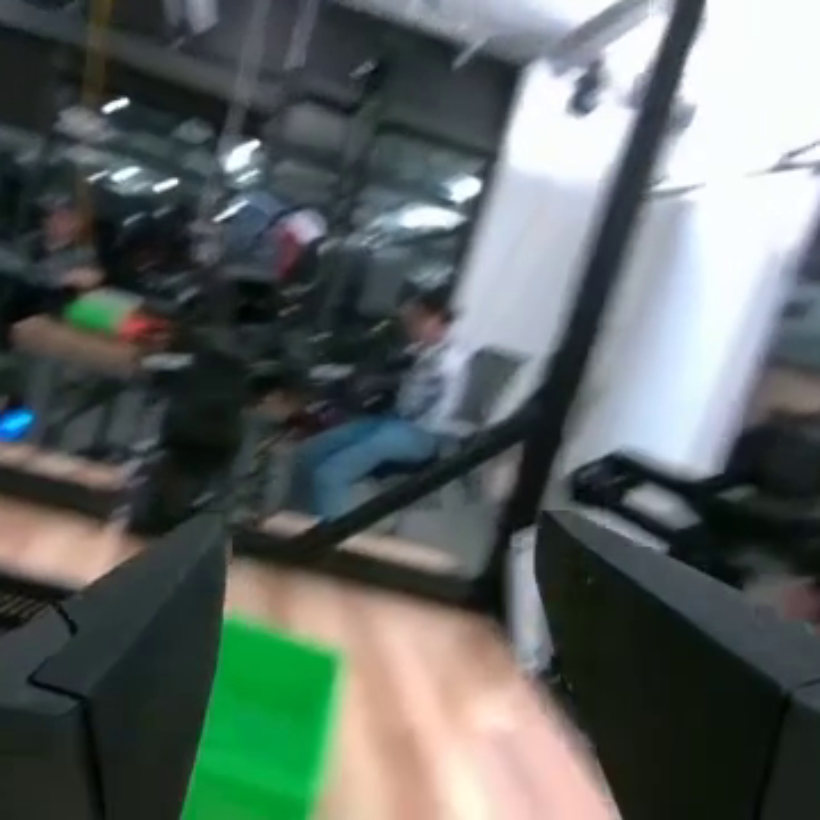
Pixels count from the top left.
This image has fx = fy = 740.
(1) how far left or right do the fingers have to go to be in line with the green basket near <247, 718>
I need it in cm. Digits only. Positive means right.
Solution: -5.4
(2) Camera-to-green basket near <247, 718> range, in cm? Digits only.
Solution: 48.2
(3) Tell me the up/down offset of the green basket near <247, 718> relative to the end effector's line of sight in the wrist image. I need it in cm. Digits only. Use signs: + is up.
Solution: -29.4
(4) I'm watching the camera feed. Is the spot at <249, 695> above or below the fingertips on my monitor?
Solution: below
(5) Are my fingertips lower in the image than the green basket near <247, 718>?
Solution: no
